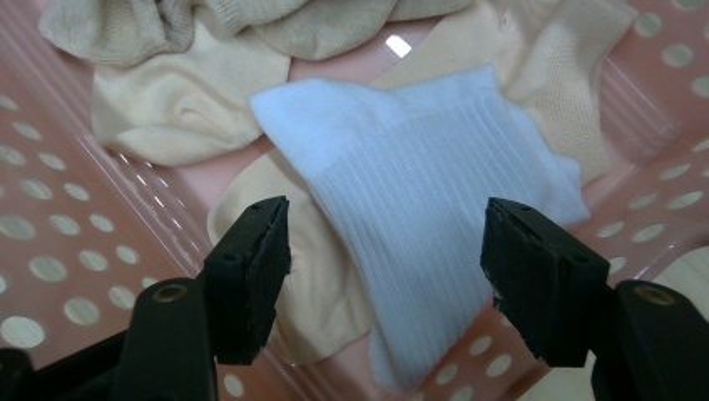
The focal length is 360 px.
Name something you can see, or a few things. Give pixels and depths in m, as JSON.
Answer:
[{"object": "white sock", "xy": [418, 218], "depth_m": 0.121}]

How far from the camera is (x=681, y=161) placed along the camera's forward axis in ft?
0.416

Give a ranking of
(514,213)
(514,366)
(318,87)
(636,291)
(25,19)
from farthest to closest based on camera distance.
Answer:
1. (25,19)
2. (318,87)
3. (514,366)
4. (514,213)
5. (636,291)

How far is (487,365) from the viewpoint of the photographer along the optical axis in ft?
0.370

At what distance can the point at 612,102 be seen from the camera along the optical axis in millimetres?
144

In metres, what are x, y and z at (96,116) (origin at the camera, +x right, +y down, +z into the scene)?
(-0.105, -0.034, 0.147)

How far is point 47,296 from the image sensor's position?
0.304 feet

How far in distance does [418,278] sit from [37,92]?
0.563ft

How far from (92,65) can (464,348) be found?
0.187 meters

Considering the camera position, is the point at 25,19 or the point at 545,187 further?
the point at 25,19

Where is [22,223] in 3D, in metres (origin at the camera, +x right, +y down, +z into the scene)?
(-0.094, 0.007, 0.102)

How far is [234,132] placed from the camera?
0.468 ft

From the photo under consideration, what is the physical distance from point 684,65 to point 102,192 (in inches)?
8.60

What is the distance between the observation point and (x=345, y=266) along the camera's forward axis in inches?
5.47

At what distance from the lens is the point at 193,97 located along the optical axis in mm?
146

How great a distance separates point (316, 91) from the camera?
0.131 metres

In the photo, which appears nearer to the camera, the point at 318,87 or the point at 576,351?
the point at 576,351

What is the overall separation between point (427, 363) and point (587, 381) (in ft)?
0.238
